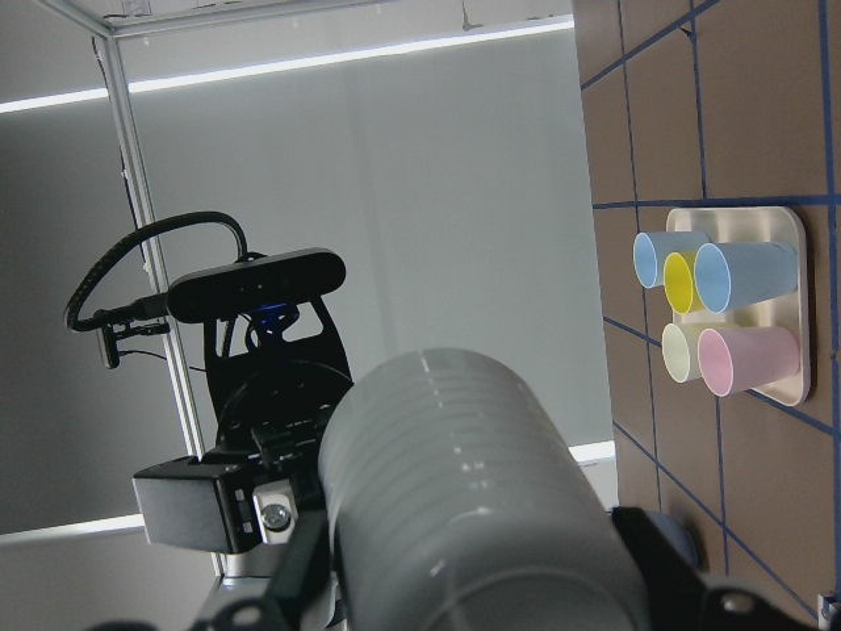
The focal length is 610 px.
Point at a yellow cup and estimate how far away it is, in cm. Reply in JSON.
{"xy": [678, 279], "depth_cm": 74.8}
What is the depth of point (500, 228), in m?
2.087
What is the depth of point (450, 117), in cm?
202.4
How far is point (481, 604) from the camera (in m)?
0.119
